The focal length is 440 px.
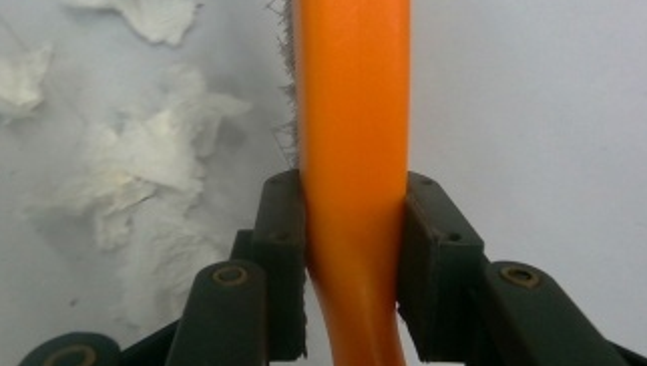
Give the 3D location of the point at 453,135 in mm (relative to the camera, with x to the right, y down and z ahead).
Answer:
(59, -21, 200)

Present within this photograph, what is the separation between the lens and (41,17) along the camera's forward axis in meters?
0.19

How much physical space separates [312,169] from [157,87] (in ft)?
0.41

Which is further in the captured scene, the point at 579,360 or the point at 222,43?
the point at 222,43

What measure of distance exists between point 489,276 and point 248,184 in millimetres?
127

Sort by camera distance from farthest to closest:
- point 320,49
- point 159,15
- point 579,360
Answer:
point 159,15 → point 320,49 → point 579,360

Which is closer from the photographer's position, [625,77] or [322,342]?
[322,342]

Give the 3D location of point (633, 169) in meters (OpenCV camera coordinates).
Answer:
(0.146, -0.006, 0.209)

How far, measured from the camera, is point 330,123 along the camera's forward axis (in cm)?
8.5

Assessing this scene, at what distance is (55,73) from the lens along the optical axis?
0.594 ft

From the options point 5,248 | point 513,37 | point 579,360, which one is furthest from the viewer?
point 513,37

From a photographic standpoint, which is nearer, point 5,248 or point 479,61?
point 5,248

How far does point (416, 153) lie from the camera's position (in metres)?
0.20

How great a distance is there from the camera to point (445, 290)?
3.02 inches

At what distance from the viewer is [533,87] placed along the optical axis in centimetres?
21.0

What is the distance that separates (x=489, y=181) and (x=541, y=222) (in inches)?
1.16

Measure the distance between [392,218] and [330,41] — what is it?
0.04 meters

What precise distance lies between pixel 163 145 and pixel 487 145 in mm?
143

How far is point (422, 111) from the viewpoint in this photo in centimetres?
20.0

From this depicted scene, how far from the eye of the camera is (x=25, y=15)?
0.18 m

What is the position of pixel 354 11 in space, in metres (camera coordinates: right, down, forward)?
(0.006, -0.031, 0.080)

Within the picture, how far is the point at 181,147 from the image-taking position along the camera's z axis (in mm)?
183

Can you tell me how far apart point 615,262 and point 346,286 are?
167 millimetres
